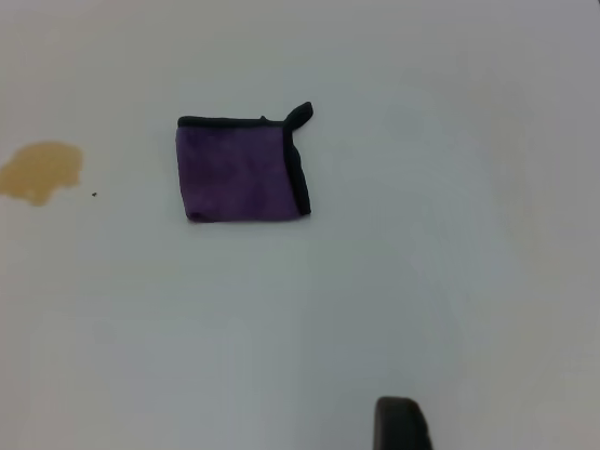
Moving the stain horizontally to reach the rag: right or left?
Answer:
Right.
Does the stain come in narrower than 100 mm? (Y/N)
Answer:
Y.
